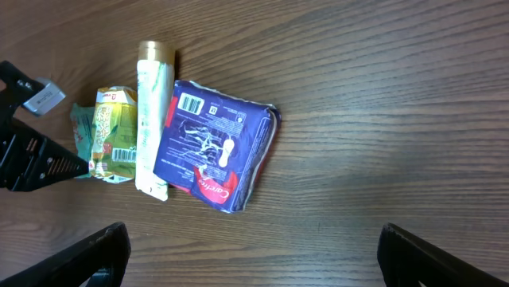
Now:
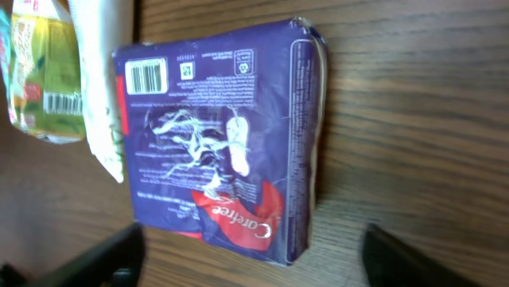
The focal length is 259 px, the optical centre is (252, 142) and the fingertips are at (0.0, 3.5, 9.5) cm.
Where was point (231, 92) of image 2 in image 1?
[230, 127]
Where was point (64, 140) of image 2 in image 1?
[122, 179]
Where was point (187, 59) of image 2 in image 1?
[215, 105]
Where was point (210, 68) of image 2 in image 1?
[225, 114]
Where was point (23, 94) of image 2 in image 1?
[102, 149]
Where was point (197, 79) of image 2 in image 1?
[216, 115]
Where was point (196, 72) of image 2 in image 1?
[217, 112]
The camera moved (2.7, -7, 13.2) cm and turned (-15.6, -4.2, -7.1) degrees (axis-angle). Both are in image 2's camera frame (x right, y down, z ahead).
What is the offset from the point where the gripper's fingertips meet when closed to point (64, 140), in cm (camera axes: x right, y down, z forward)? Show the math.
Match in image 1: (122, 179)
Lens distortion: small
With the camera's turn undone = (122, 179) rotated by (15.6, 4.2, 7.1) degrees = (145, 93)
Disparity in x = 145 − 64 = 81 px
Pixels from centre = 145 − 252 = -107 px
Depth = (focal length × move right − pixels from centre × move ahead) / disparity = (259 × 2.7 − (-107) × 13.2) / 81 = (699.3 − (-1412.4)) / 81 = 2111.7 / 81 = 26.1 cm
Right of the camera ≈ -19.2 cm
Down from the camera ≈ -0.2 cm
From the fingertips = (right, down, depth) − fingertips = (-19.2, -0.2, 26.1) − (0.0, 3.5, 9.5) = (-19.2, -3.7, 16.6) cm
Between the fingers? no
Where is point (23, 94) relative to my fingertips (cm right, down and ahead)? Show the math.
Match in image 1: (102, 149)
Lens distortion: small
With the camera's turn undone = (102, 149) rotated by (15.6, 4.2, 7.1) degrees = (126, 61)
Disparity in x = 126 − 23 = 103 px
Pixels from centre = 126 − 252 = -126 px
Depth = (focal length × move right − pixels from centre × move ahead) / disparity = (259 × 2.7 − (-126) × 13.2) / 103 = (699.3 − (-1663.2)) / 103 = 2362.5 / 103 = 22.9 cm
Right of the camera ≈ -20.5 cm
Down from the camera ≈ -4.3 cm
From the fingertips = (right, down, depth) − fingertips = (-20.5, -4.3, 22.9) − (0.0, 3.5, 9.5) = (-20.5, -7.8, 13.4) cm
Between the fingers? no
